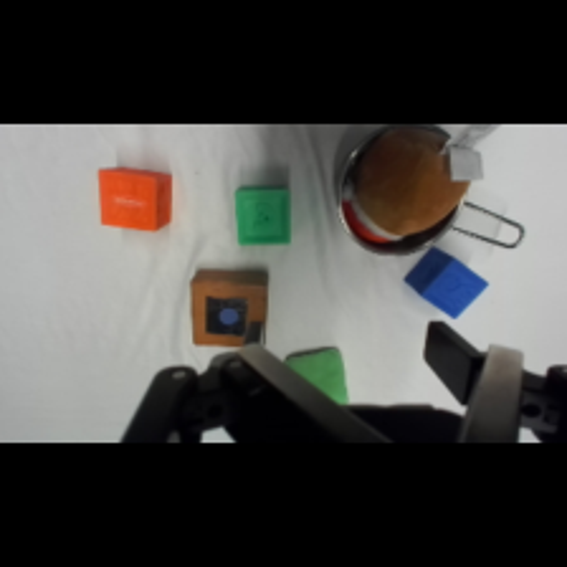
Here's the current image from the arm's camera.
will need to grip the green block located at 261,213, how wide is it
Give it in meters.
0.053m

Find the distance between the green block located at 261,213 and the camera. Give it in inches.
12.7in

